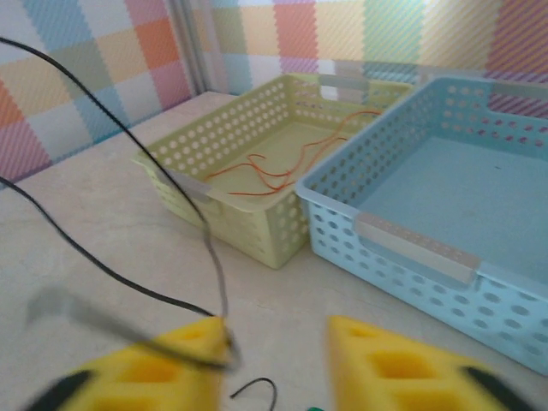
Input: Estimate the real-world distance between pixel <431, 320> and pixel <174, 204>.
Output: Approximately 285 mm.
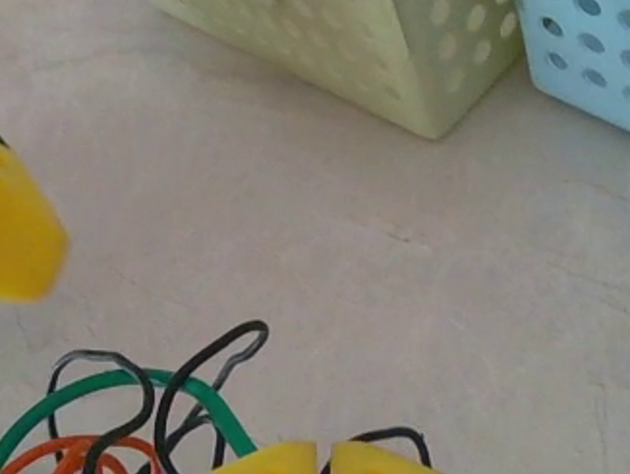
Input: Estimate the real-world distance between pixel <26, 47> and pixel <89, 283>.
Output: Approximately 180 mm.
